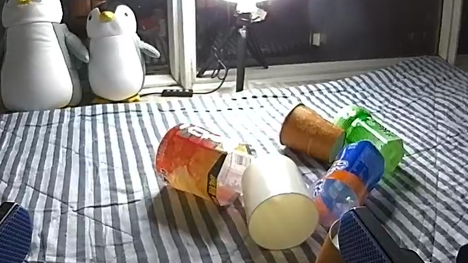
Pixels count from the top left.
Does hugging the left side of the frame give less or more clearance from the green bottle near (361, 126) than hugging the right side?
more
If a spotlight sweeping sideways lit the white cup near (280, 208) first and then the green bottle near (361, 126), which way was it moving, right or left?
right
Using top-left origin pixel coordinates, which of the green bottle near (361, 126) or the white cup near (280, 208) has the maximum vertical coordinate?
the white cup
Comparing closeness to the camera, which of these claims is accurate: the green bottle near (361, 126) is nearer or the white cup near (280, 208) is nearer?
the white cup is nearer
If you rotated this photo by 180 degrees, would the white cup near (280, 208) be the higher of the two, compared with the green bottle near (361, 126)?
yes
